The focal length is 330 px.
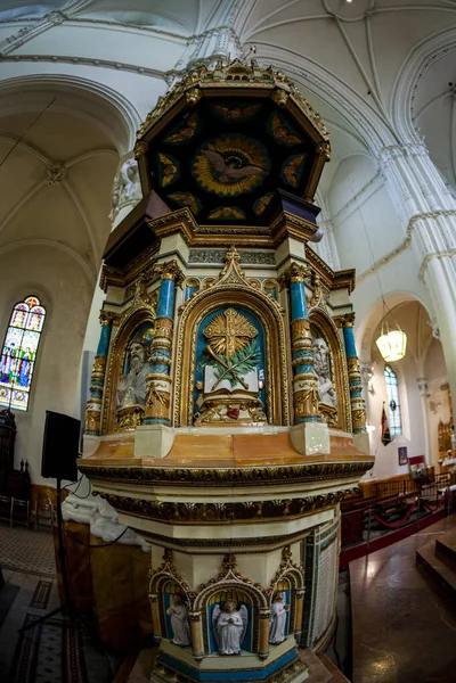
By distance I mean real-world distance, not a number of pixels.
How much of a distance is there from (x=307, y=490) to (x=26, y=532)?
8692mm

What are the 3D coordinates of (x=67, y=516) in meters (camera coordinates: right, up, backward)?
(-1.88, -2.05, -3.87)

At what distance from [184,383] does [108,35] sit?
9.48m

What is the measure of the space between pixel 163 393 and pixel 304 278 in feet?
4.66

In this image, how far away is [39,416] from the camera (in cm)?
1115

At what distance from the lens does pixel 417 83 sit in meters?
10.9

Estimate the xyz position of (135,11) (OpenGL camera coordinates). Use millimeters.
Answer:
(-2620, 9306, -9297)

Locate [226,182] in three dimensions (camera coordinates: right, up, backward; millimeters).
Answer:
(-16, 1504, -3119)

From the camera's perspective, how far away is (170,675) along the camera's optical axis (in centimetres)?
211

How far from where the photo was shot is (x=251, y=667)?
2.04m

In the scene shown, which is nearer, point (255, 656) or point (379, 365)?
point (255, 656)

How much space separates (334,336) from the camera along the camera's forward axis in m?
2.99

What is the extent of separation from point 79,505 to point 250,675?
103 inches

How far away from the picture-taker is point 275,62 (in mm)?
10109

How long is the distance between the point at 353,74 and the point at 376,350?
9796mm

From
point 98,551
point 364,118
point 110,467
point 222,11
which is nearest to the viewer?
point 110,467

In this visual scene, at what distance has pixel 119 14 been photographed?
359 inches

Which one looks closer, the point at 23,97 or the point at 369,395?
the point at 23,97

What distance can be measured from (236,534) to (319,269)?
2.23 metres

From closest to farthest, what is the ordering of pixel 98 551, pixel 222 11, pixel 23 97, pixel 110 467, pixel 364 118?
pixel 110 467
pixel 98 551
pixel 23 97
pixel 222 11
pixel 364 118

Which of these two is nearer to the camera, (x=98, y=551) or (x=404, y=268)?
(x=98, y=551)

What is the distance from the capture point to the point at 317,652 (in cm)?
261

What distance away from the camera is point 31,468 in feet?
34.7
